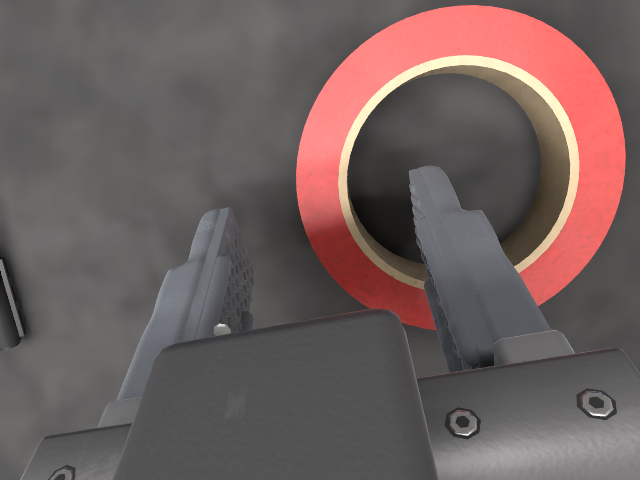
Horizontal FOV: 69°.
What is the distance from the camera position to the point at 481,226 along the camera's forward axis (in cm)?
11.4

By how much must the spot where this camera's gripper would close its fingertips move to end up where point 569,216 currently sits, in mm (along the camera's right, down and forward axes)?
(85, -3, 5)

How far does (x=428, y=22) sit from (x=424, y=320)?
103 mm

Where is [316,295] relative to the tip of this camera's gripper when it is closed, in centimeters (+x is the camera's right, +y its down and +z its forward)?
(-0.4, 3.0, 4.4)

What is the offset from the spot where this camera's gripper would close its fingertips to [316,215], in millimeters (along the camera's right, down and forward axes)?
(-4, -3, 10)

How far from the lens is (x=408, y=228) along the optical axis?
193mm

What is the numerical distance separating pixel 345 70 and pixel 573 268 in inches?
4.19

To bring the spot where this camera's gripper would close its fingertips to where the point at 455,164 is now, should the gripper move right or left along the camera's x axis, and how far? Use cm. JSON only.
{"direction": "right", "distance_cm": 5.1}

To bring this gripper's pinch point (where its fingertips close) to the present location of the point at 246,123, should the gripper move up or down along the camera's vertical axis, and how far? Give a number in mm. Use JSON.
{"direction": "up", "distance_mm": 41}

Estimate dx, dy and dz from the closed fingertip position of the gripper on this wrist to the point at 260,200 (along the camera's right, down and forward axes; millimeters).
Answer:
(-27, -11, 36)

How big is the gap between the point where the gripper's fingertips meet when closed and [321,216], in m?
0.011

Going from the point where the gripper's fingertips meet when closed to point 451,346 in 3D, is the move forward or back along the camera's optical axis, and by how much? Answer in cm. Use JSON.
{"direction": "back", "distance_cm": 4.2}

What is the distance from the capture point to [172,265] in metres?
0.203

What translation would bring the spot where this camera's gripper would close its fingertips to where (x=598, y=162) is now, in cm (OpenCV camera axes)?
(9.2, -2.1, 0.0)

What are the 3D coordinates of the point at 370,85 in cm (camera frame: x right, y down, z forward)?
(1.7, -5.2, 15.7)

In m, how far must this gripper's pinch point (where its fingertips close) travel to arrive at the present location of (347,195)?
0.015

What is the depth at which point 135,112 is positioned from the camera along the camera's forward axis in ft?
0.618

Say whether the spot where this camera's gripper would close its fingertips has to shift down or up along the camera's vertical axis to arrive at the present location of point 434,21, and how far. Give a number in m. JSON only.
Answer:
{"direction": "up", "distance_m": 0.065}

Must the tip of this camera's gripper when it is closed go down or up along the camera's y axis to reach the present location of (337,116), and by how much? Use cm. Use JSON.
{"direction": "up", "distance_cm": 3.7}

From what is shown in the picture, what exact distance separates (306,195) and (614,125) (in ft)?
0.346
